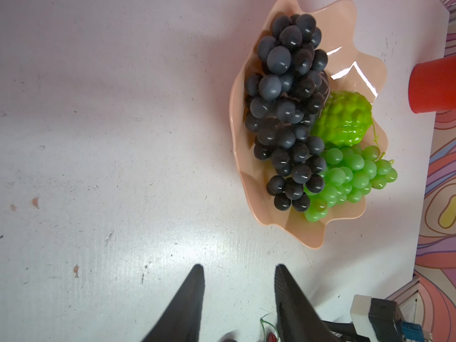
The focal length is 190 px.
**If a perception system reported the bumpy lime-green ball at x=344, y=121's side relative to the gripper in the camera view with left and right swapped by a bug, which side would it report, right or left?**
left

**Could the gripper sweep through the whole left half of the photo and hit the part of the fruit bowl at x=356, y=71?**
no

